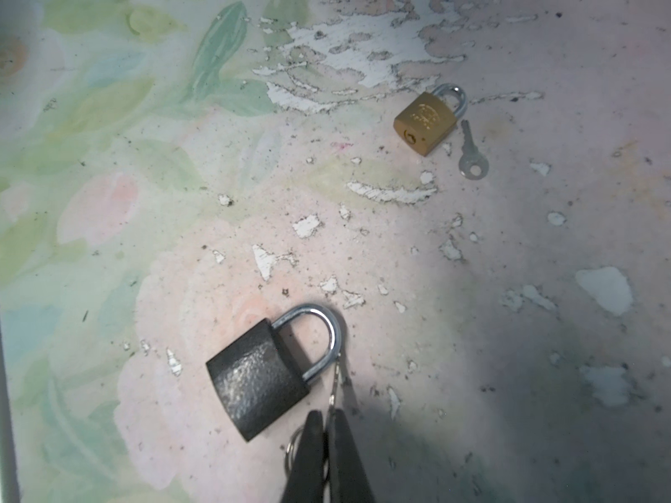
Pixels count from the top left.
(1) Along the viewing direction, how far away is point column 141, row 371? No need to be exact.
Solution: 114 mm
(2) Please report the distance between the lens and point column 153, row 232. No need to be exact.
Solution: 131 mm
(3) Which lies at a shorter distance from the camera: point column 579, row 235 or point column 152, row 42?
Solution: point column 579, row 235
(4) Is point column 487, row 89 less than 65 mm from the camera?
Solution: nope
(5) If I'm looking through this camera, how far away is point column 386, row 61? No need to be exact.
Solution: 153 mm
